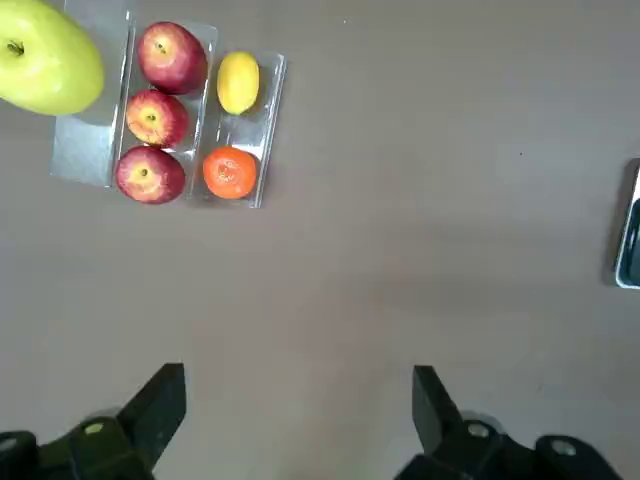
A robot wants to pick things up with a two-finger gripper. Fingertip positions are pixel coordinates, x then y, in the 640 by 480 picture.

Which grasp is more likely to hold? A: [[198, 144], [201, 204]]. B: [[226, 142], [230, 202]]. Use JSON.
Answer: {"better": "B", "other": "slips"}

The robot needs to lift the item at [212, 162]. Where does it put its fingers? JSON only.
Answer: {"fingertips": [[230, 203], [233, 142]]}

